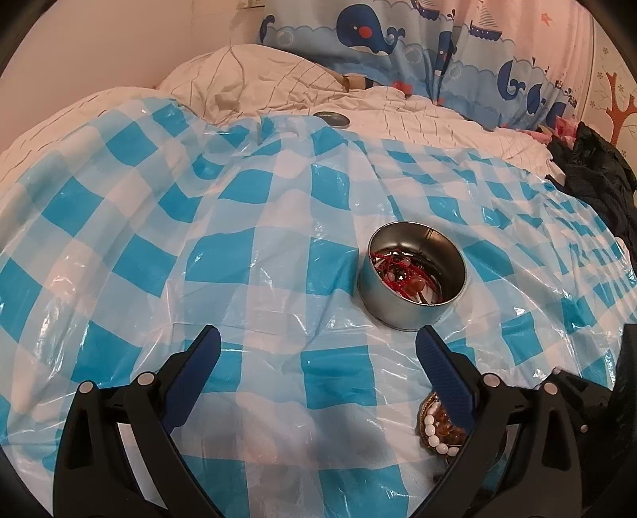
[request] Relative to the camera, is the surface at 387,267 nearer than the surface at 210,83?
[A] No
[B] Yes
[reply] B
[request] Which is farther from the spot the photo was taken from, the surface at 223,355 or the surface at 405,86?
[A] the surface at 405,86
[B] the surface at 223,355
[reply] A
[request] What's the camera's distance to the surface at 131,367?
[A] 91.5 cm
[B] 26.2 cm
[C] 49.0 cm
[D] 14.0 cm
[reply] D
[request] What is the direct line distance between the surface at 210,83 and the surface at 360,343?
[A] 30.8 cm
[B] 66.9 cm
[reply] B
